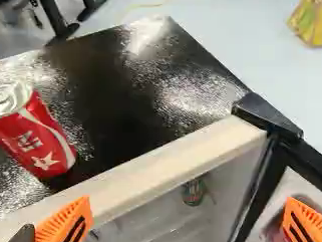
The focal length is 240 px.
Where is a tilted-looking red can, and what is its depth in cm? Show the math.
Position in the image: (30, 134)
Opposite edges: (7, 149), (47, 107)
Apparent span = √((47 - 7)² + (149 - 107)²) = 58 px
Actual span ≈ 6.1 cm
Distance from the camera = focal length × actual span / apparent span = 240 × 6.1 / 58 = 25.2 cm
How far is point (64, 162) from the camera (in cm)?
30.1
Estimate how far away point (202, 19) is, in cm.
220.2
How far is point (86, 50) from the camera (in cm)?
46.2
